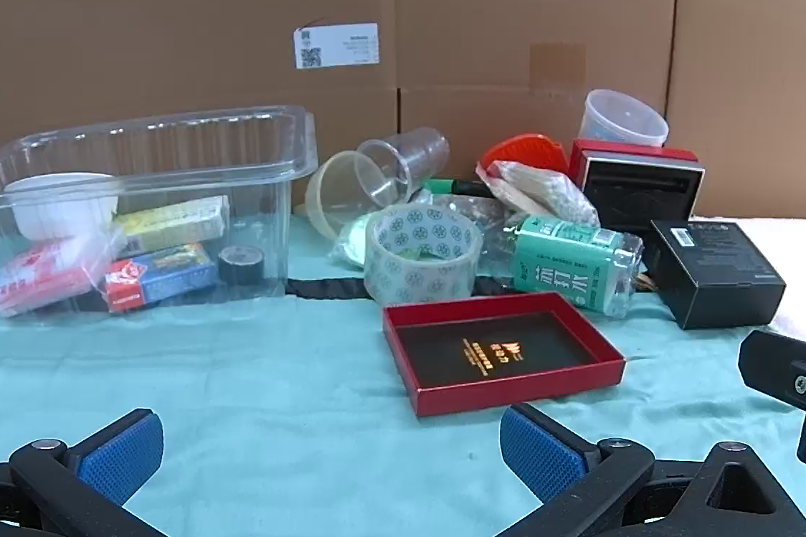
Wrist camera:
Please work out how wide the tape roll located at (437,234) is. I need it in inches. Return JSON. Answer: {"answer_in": 3.3}
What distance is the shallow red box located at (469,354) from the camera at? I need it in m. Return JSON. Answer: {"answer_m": 0.343}
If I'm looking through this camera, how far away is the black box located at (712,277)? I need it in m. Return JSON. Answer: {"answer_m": 0.342}
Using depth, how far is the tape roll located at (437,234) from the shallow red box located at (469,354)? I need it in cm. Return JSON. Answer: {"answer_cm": 13.5}
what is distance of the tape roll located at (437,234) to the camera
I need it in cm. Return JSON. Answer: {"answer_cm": 44.6}
